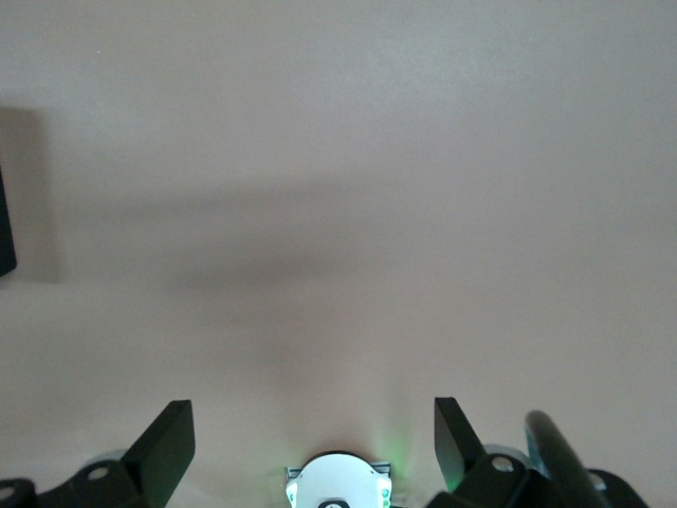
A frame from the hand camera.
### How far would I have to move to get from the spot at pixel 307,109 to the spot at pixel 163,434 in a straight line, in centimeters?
48.4 centimeters

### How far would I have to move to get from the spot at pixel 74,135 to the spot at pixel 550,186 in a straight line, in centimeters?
66.1 centimeters

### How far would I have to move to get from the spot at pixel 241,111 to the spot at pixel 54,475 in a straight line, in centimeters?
74.0 centimeters

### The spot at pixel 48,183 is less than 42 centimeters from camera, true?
No

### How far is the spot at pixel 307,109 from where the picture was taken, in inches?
21.3 inches

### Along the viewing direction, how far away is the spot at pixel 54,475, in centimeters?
74.3 centimeters

